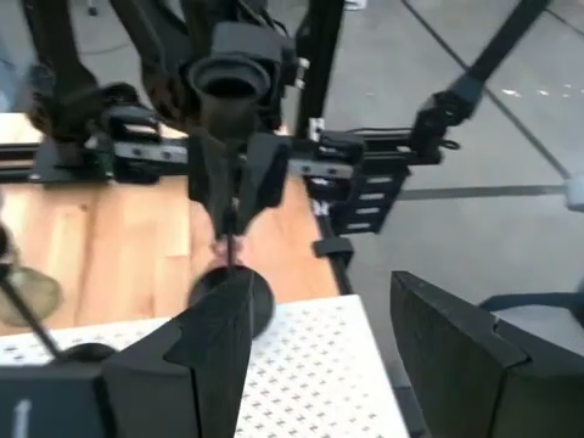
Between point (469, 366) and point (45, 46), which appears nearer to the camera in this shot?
point (469, 366)

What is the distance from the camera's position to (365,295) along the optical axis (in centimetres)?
158.0

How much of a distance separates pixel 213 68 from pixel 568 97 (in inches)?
142.66

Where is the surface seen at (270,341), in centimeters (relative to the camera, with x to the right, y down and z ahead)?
(-1.9, 10.6, 34.0)

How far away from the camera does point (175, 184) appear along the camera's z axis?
2.107 feet

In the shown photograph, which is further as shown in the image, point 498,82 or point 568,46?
point 568,46

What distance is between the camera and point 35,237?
1.767ft

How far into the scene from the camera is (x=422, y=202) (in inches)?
78.18

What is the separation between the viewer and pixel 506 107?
275.9 centimetres

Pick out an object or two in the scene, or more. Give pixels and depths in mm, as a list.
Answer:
- cup (228, 79): 175 mm

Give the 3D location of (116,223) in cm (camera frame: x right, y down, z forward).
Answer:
(-25.7, 0.6, 57.3)

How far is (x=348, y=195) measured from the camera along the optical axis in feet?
1.048

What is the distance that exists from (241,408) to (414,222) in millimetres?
1708

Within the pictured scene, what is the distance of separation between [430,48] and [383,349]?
2.704 meters

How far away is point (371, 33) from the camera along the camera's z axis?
325.8 cm

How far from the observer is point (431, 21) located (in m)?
3.591

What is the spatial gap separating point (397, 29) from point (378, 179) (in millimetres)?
3131

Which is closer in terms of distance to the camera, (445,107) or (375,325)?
(445,107)
